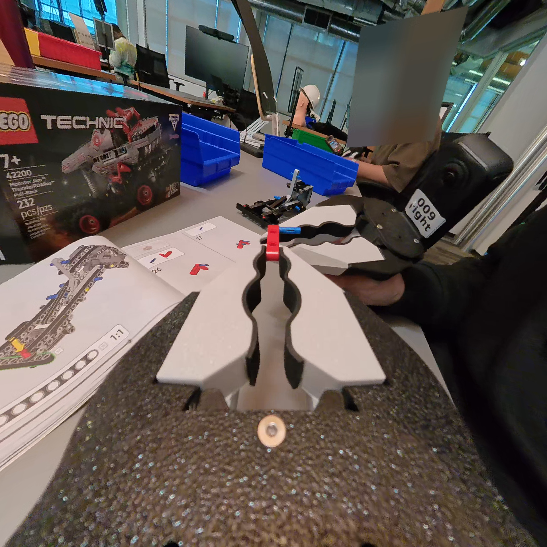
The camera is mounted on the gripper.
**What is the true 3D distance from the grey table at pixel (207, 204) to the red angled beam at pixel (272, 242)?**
32.3cm.

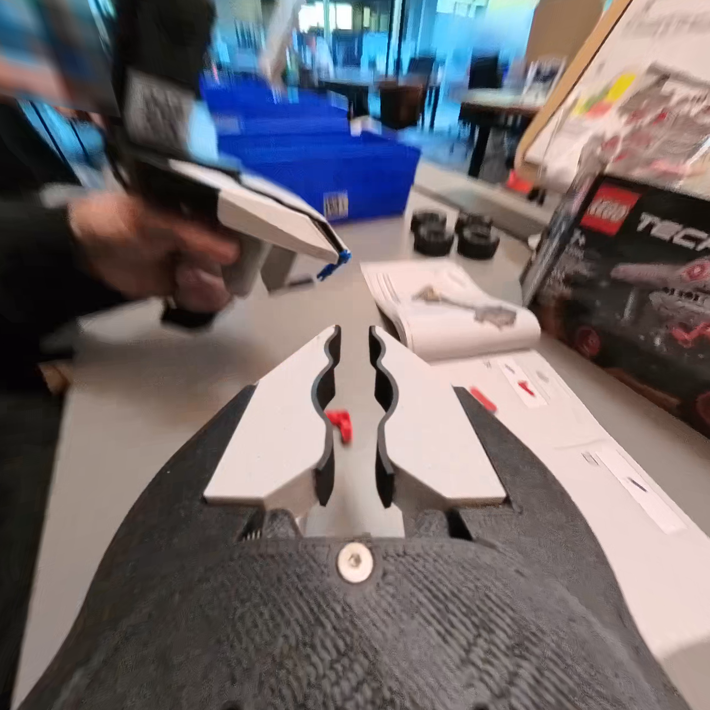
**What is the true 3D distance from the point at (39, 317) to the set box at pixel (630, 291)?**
44.2cm.

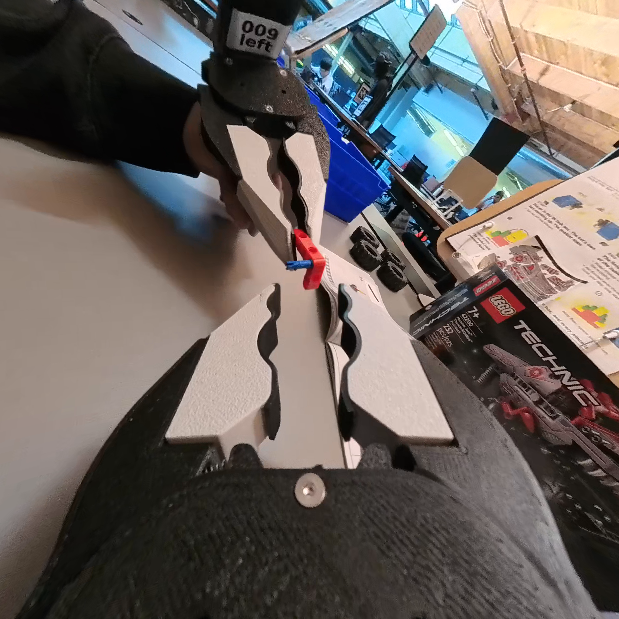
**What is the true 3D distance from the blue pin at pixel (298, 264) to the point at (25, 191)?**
17.5cm.

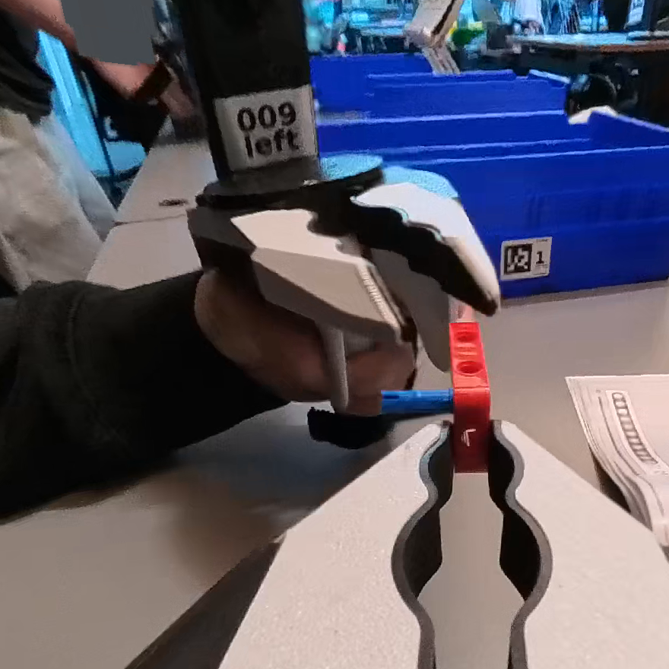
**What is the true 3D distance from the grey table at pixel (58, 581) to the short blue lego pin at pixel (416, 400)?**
19.6cm.

